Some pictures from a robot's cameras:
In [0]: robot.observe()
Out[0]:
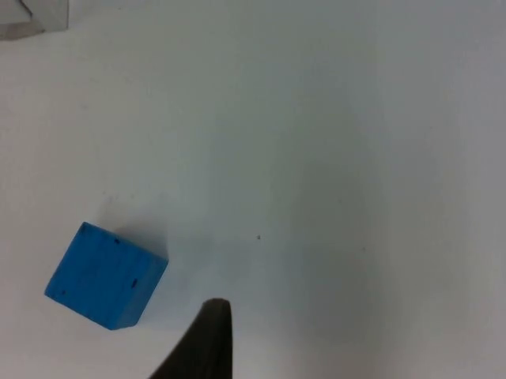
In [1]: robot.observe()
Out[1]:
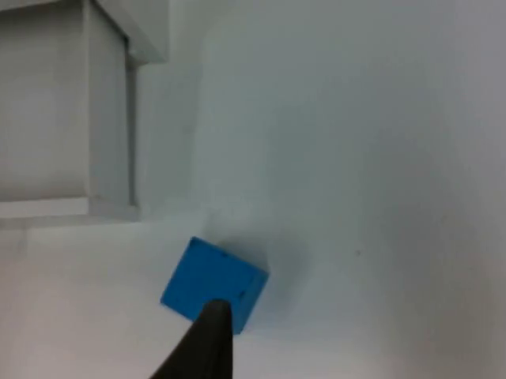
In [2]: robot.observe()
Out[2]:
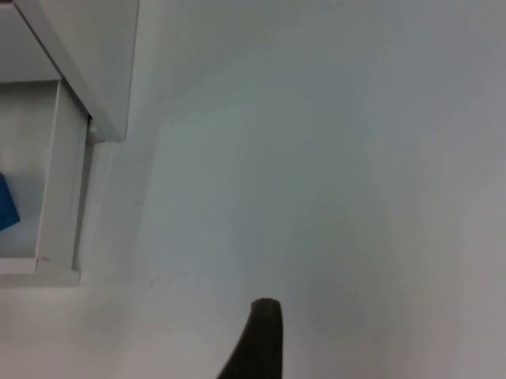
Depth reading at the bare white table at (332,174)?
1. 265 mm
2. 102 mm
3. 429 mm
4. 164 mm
3.
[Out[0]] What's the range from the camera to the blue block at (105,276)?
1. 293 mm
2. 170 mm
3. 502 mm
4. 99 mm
1.
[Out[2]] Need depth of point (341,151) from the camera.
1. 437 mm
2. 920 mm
1.
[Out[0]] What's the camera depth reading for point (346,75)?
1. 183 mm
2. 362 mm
2.
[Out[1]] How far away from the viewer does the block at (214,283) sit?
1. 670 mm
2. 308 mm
2.
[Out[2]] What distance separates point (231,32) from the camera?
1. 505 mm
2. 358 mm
1.
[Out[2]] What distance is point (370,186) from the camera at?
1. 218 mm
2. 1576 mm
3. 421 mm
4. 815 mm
3.
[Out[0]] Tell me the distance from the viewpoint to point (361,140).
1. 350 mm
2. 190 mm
1.
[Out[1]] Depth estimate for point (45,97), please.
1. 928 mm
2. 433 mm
2.
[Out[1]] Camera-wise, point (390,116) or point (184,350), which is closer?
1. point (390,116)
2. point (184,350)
2.
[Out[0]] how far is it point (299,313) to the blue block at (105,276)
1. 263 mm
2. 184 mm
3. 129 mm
3.
